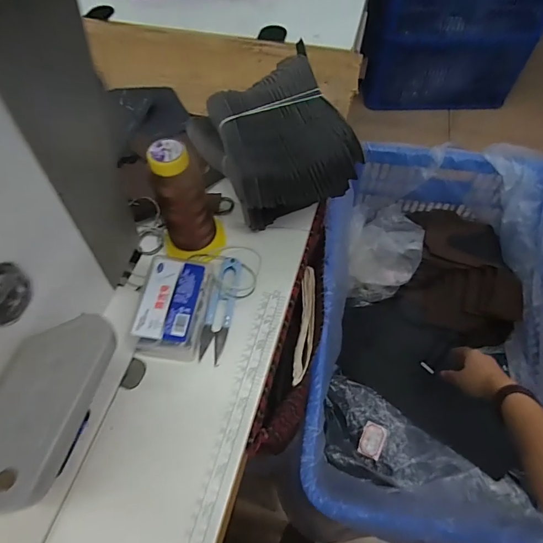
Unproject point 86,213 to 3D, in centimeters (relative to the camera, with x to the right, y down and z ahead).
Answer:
(-12.9, -4.0, 27.0)

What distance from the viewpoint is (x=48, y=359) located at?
22.9 cm

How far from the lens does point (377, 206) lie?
0.829 metres

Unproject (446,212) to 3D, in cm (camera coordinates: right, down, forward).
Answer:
(35.4, -12.0, 78.1)

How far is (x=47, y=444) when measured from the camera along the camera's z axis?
0.212m

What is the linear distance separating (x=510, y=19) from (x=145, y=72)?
138.8 cm

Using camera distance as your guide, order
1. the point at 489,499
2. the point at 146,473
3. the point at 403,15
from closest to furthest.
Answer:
the point at 146,473 < the point at 489,499 < the point at 403,15

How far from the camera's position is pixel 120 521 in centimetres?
30.4

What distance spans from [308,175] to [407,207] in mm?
534

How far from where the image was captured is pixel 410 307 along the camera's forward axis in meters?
0.715

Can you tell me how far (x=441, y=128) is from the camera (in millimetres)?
1607

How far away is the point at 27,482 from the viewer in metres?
0.204

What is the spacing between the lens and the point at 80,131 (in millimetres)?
243

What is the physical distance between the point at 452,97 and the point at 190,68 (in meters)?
1.396

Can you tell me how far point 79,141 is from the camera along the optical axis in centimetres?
24.5

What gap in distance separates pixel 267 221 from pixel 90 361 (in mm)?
209

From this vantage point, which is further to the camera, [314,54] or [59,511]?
[314,54]

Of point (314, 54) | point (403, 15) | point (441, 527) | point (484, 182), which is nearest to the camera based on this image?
point (441, 527)

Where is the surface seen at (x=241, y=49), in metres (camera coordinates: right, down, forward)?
(-0.041, -0.308, 0.535)

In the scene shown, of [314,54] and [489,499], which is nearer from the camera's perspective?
[314,54]

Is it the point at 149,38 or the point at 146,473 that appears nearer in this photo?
the point at 146,473

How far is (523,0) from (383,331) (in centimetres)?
127.6

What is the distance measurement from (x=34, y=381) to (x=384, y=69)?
63.19 inches
